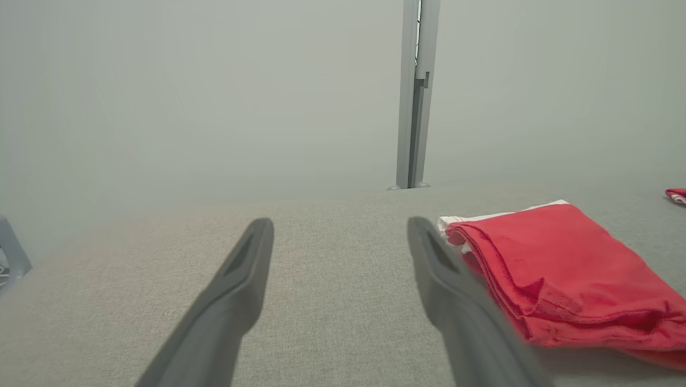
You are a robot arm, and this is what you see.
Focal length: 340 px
Distance of point (592, 289) from camera < 0.17 meters? Reply YES or NO.
NO
What distance is there between point (240, 318) and point (193, 169)?
0.79 meters or so.
How far away does point (237, 77) sit from the point where this was shot?
Approximately 0.71 meters.
depth from camera for point (348, 45)
Estimated at 0.71 meters.
